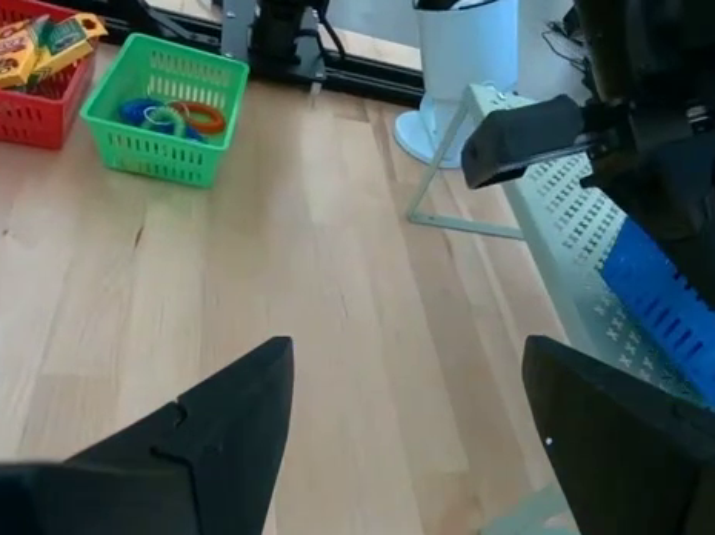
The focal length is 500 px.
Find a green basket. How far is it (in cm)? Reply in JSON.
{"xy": [160, 69], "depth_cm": 49.8}
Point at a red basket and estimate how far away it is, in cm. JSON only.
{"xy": [6, 116], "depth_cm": 39.3}
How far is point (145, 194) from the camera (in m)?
0.426
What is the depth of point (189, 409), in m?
0.071
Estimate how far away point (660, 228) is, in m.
0.214
